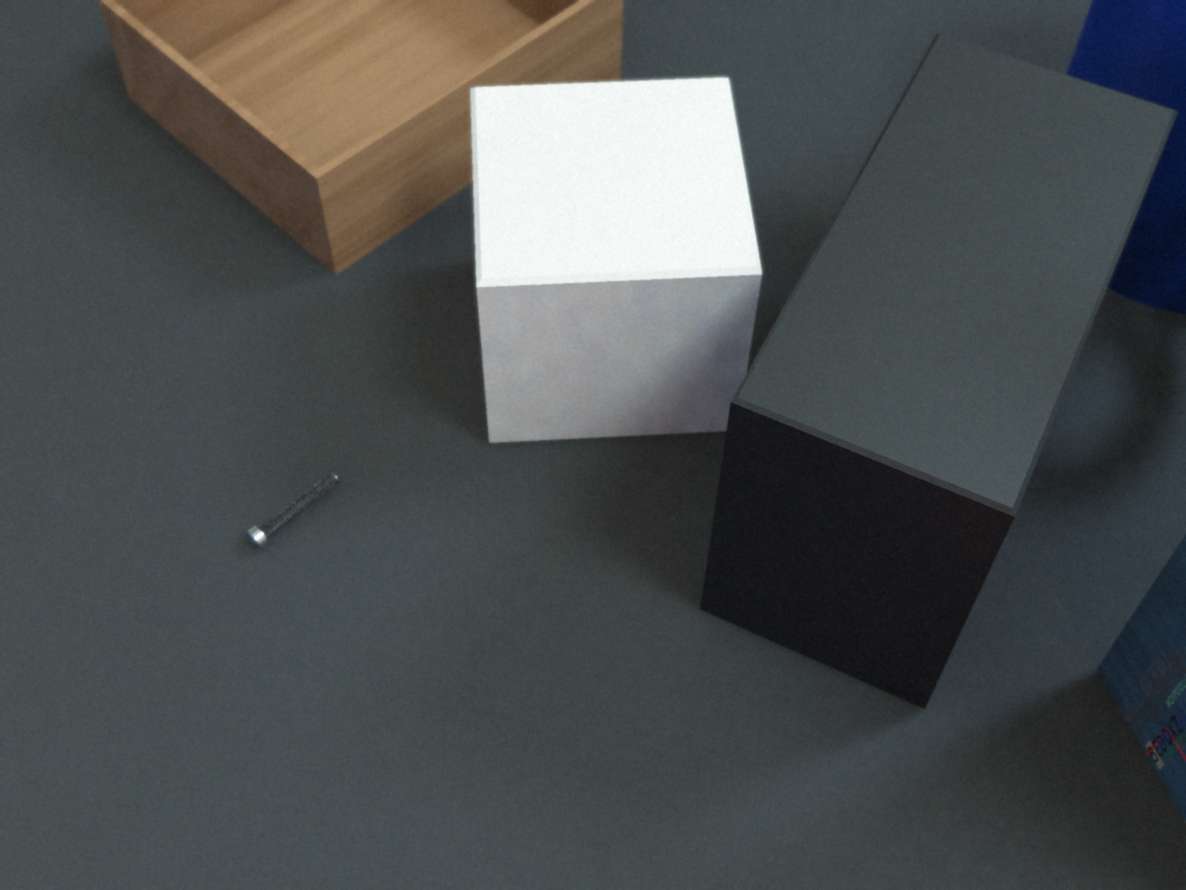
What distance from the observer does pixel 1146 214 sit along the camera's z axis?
0.32m

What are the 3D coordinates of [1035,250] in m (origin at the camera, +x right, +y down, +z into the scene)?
(0.076, -0.033, 0.256)

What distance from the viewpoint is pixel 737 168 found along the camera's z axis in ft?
0.96

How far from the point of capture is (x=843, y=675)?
28.9cm

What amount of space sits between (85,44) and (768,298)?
19.2cm

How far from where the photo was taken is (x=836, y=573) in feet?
0.86

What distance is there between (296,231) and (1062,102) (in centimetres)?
17.2

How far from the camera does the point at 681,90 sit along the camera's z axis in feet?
1.00

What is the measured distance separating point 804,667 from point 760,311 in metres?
0.09

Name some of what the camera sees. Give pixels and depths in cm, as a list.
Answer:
- box (924, 364): 24.2 cm

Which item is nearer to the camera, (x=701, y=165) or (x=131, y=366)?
(x=701, y=165)

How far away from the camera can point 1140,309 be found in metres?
0.34

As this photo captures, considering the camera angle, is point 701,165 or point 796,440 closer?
point 796,440

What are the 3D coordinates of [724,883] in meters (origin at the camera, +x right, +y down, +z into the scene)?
(0.024, 0.078, 0.266)

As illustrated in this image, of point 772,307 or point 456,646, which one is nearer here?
point 456,646

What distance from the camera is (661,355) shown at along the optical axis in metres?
0.30

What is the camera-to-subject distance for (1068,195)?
10.37 inches

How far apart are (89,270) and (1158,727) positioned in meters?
0.25
